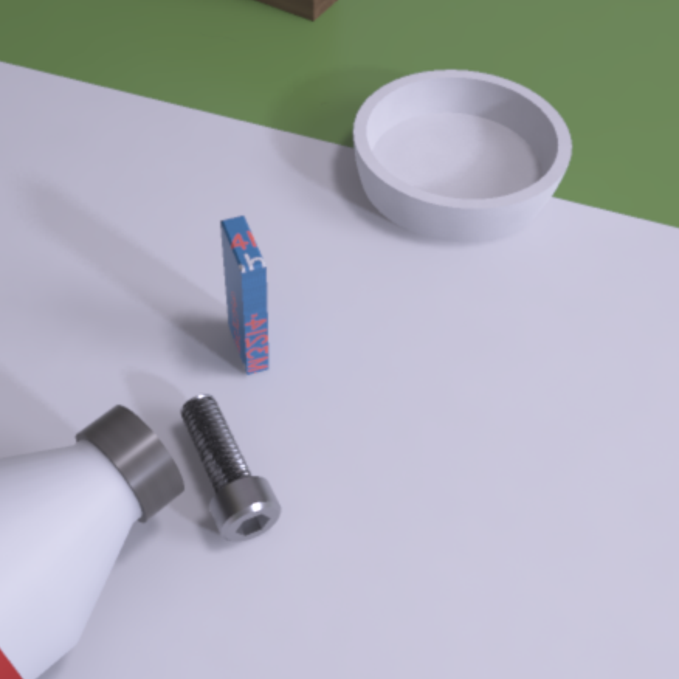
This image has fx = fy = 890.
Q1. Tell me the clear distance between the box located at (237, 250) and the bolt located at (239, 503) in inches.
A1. 0.7

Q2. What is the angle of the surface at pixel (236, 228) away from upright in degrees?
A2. 89

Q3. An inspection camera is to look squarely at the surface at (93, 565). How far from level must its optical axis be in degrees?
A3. 15

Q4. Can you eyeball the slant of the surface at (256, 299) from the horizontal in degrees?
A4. 90

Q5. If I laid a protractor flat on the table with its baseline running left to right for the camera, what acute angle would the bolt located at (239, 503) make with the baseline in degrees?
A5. 64

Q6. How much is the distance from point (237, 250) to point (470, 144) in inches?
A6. 5.6

